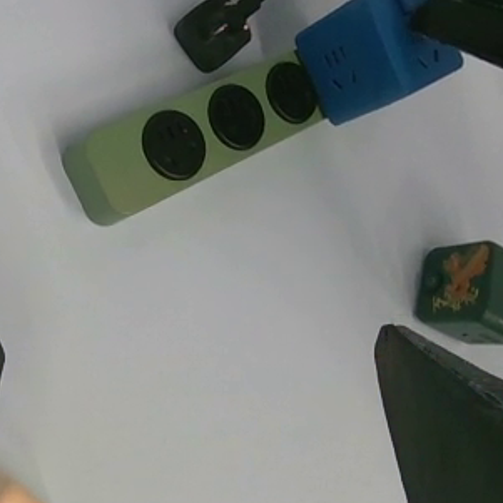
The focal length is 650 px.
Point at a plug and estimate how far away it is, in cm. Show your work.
Pixel: (211, 34)
Opposite edges: (187, 52), (250, 5)
Span in pixels = √((250 − 187)² + (52 − 5)²) = 79 px
True span ≈ 4.7 cm
Distance from the camera = focal length × true span / span in pixels = 650 × 4.7 / 79 = 38.7 cm
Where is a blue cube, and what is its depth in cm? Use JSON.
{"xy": [363, 55], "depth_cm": 35.4}
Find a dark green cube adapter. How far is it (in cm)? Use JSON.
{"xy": [478, 294], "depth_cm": 42.0}
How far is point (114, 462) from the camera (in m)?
0.335
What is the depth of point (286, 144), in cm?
41.6
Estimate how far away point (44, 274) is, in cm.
32.6
